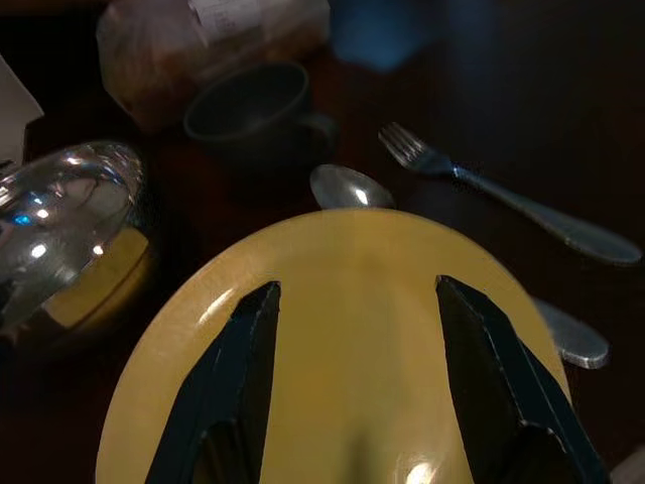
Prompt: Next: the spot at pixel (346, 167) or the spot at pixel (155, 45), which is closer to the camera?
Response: spot at pixel (346, 167)

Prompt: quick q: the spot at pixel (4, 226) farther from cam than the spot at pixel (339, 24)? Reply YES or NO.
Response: NO

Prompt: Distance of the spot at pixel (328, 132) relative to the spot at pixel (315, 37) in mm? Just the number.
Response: 220

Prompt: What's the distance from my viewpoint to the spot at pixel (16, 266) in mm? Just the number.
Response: 273

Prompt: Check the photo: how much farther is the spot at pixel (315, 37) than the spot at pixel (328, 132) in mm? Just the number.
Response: 167

